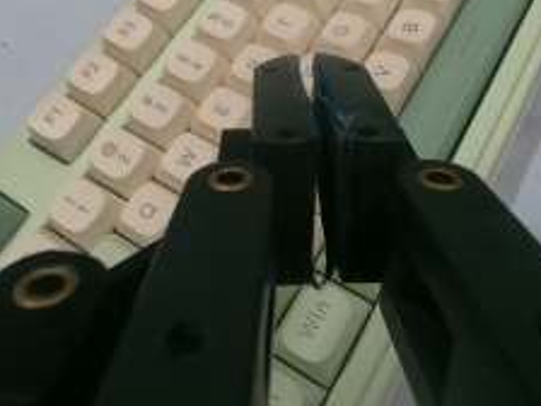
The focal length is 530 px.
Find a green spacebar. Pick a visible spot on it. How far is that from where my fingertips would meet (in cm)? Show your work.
Where the fingertips would meet: at (301, 113), depth ≈ 10.8 cm
Green spacebar: at (460, 68), depth ≈ 15.6 cm
Ahead = object depth − fingertip depth = 15.6 − 10.8 = 4.8 cm
Right of the fingertips ≈ 4.9 cm
Down from the fingertips ≈ -1.5 cm
Total distance = √(ahead² + right² + down²) = √(4.8² + 4.9² + (-1.5)²) = 7.0 cm
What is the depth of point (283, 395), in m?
0.121
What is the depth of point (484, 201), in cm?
7.4
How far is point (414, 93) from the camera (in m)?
0.159
